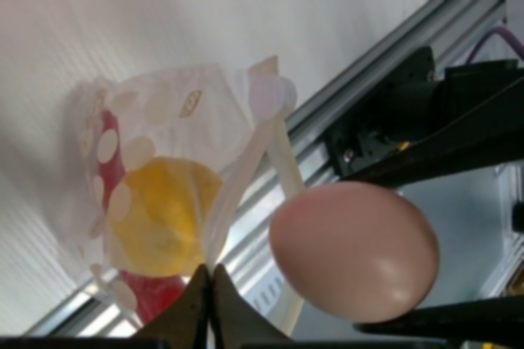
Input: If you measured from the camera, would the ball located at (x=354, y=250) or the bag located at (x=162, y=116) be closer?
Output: The ball
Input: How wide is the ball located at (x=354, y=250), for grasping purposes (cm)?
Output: 5.3 centimetres
